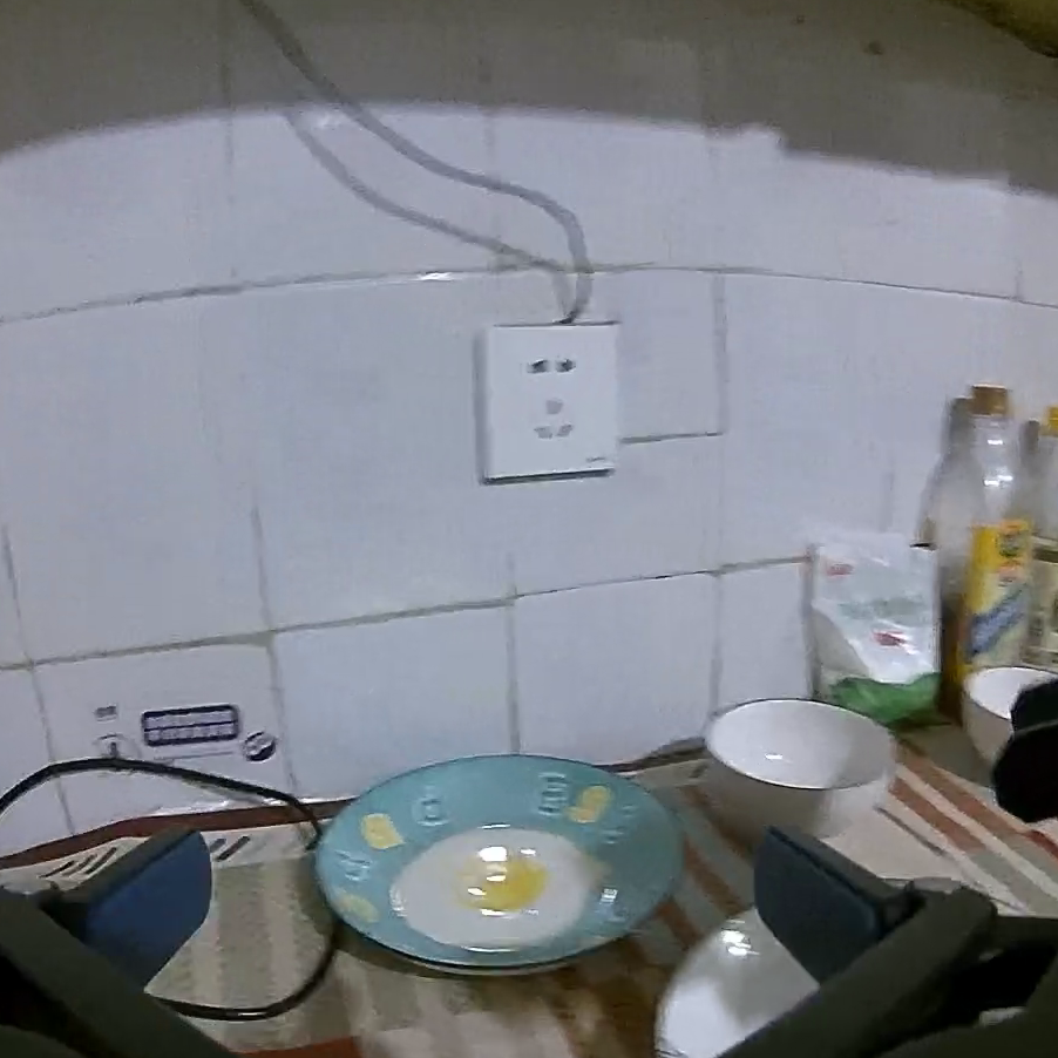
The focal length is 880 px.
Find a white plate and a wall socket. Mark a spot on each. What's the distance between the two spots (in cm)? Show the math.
White plate: pixel (740, 977), depth ≈ 35.4 cm
Wall socket: pixel (551, 378), depth ≈ 50.5 cm
Difference in the image plane ≈ 31.2 cm
Depth difference = 50.5 - 35.4 = 15.1 cm
Distance = √(difference in the image plane² + depth difference²) = √(31.2² + 15.1²) = 34.7 cm
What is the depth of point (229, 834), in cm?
52.0
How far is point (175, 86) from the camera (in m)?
0.403
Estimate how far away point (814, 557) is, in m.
0.597
